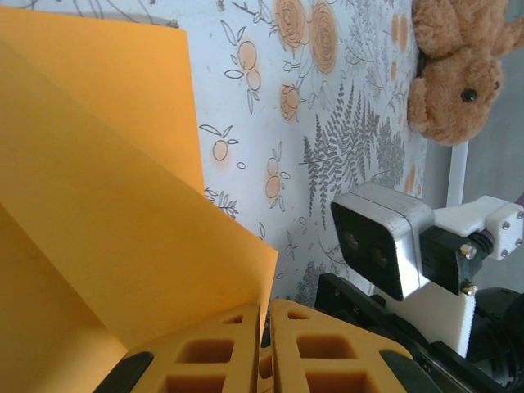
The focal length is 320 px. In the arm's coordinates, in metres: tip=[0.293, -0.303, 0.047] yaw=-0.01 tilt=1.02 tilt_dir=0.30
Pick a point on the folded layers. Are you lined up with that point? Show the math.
Folded layers: pixel (98, 205)
Spot straight below the gripper: (262, 315)
Offset right in the picture ≈ -0.036 m
Offset up in the picture ≈ 0.039 m
Picture right, in the arm's axes = (cos(yaw), sin(yaw)) = (cos(-0.01), sin(-0.01)) = (1.000, -0.010)
Picture up, in the arm's axes = (-sin(yaw), cos(yaw)) = (0.010, 1.000)
Move = offset right · picture right + offset up · picture up = -0.036 · (1.000, -0.010) + 0.039 · (0.010, 1.000) = (-0.036, 0.039) m
Goal = tip + move = (0.293, -0.303) + (-0.036, 0.039) = (0.257, -0.264) m
Distance to move = √((-0.036)² + 0.039²) = 0.053 m
Lined up (within 0.02 m)? 0.053 ≥ 0.02, so no
